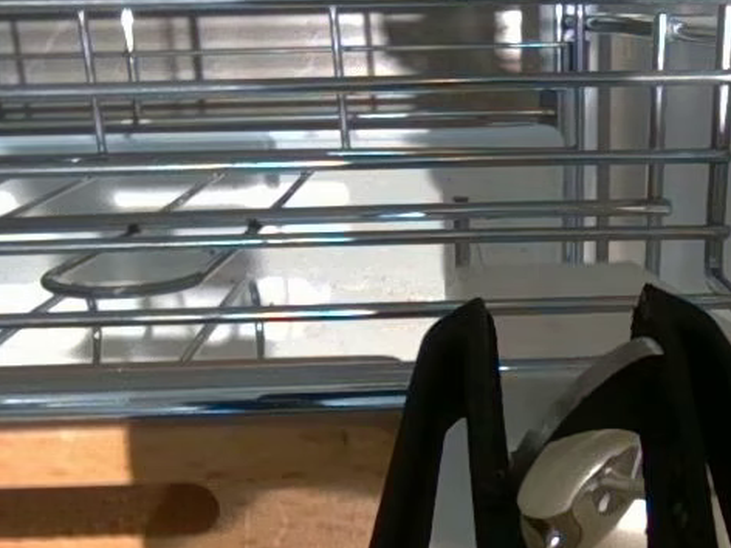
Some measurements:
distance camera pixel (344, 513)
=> 0.149 m
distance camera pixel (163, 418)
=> 0.149 m
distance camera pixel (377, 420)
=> 0.147 m
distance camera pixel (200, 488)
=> 0.150 m
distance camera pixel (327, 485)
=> 0.149 m
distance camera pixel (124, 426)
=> 0.150 m
